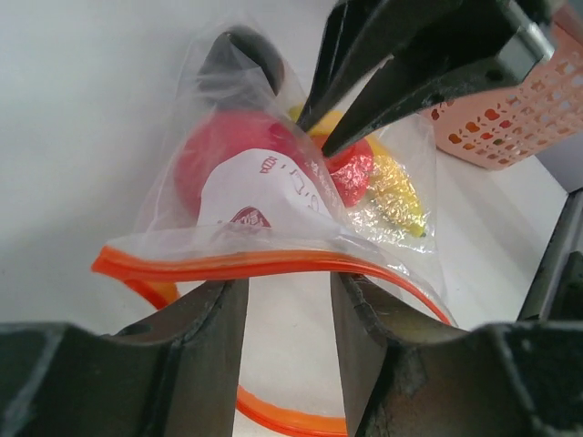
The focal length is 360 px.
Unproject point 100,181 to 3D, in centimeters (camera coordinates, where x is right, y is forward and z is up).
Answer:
(-11.5, 20.9, 2.2)

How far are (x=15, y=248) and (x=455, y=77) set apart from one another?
0.756ft

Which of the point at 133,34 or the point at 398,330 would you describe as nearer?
the point at 398,330

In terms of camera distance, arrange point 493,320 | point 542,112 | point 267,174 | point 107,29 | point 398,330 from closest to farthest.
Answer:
1. point 398,330
2. point 267,174
3. point 107,29
4. point 493,320
5. point 542,112

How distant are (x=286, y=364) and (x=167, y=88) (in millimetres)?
216

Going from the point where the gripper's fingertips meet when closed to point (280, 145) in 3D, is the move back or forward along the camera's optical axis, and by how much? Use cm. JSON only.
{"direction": "forward", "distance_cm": 2.0}

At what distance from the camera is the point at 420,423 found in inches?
2.19

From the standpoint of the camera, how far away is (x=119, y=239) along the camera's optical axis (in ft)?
0.62

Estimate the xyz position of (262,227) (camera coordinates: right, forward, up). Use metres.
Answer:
(-0.013, 0.142, -0.003)

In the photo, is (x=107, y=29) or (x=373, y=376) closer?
(x=373, y=376)

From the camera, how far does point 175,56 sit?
291mm

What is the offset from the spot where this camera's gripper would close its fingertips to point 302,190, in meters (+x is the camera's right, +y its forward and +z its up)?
(0.006, 0.004, 0.031)

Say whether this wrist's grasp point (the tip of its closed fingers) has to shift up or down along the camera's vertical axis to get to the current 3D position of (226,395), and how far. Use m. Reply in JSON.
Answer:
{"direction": "down", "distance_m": 0.031}

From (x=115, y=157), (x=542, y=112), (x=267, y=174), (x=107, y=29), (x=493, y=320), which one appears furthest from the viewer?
(x=542, y=112)

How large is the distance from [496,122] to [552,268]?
0.19 metres

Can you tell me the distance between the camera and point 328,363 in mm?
225

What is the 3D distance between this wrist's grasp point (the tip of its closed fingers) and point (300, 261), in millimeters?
29

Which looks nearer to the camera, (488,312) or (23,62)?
(23,62)

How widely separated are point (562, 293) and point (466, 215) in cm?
13.7

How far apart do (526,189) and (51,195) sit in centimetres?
56.6

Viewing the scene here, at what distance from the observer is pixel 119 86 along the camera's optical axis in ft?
0.82

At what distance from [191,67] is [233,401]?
0.27m

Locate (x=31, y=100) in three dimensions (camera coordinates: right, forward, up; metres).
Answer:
(-0.160, 0.213, 0.072)

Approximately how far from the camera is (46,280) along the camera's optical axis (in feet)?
0.57

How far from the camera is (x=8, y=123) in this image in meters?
0.20

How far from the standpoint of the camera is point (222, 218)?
0.15 metres

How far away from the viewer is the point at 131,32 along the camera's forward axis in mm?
280
